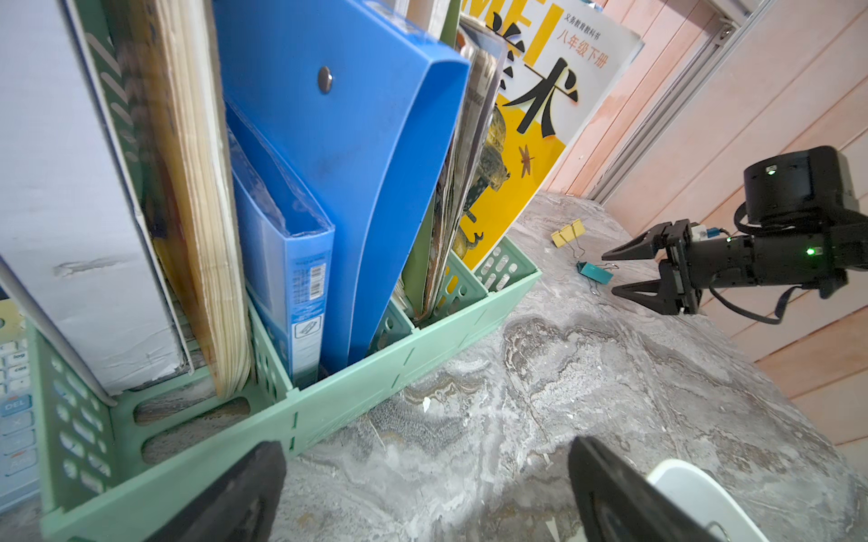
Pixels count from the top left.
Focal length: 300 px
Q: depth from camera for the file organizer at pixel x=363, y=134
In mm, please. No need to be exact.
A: 102
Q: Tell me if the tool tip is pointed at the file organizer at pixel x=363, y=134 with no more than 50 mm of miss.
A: nope
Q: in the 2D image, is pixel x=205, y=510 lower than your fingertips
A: yep
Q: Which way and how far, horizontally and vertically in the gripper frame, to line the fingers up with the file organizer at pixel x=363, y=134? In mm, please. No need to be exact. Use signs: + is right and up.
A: -21, 82
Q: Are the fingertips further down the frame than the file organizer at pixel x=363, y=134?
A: yep
